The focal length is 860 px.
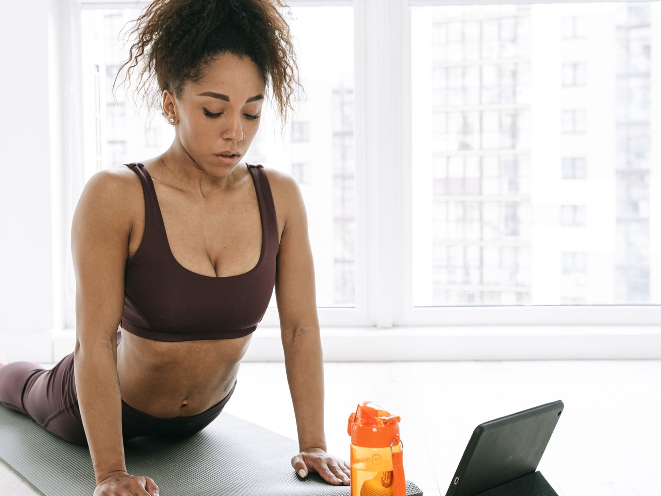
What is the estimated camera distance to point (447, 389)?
2.62 metres

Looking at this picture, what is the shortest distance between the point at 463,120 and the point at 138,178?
78.2 inches

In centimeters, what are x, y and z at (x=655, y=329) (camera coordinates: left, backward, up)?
(-121, -321, -30)

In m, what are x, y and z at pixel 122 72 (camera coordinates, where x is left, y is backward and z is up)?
(0.78, -3.26, 0.66)

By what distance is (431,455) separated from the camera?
1.91 meters

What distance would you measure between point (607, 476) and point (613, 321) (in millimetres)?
1650

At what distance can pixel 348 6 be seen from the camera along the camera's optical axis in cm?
331

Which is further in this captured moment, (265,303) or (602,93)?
(602,93)

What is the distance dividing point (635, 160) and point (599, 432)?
5.12 feet

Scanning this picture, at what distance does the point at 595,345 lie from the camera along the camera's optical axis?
3136 millimetres

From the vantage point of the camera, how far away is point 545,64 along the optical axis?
333 centimetres

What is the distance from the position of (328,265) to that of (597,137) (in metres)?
1.15

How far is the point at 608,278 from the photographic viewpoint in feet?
11.0

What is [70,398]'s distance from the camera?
192 cm

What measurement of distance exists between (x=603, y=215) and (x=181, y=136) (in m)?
2.18

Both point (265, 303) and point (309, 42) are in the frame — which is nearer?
point (265, 303)

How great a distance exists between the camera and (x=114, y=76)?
3428 mm

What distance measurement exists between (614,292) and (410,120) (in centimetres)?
103

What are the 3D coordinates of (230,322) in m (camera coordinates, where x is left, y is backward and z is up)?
(0.19, -1.69, -0.15)

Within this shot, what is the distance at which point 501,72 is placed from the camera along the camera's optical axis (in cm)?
335

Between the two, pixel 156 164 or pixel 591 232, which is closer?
pixel 156 164
